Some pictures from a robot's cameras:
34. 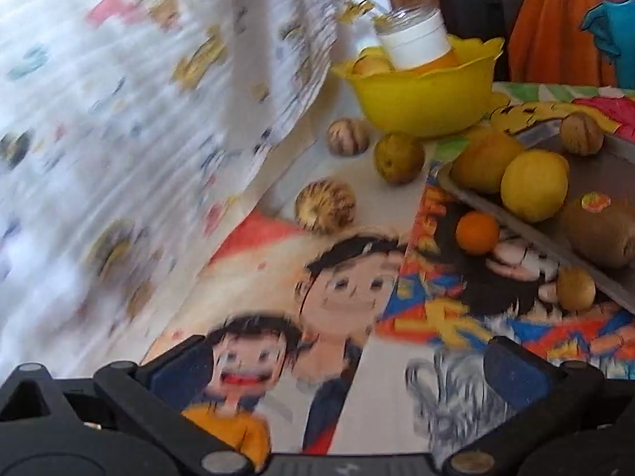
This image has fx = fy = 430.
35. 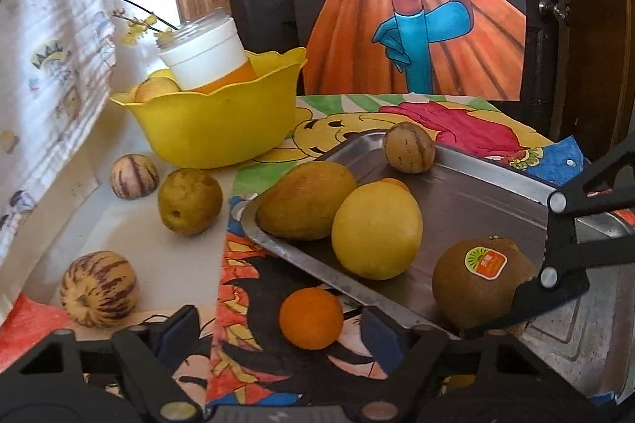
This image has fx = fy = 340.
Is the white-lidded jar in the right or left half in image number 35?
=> left
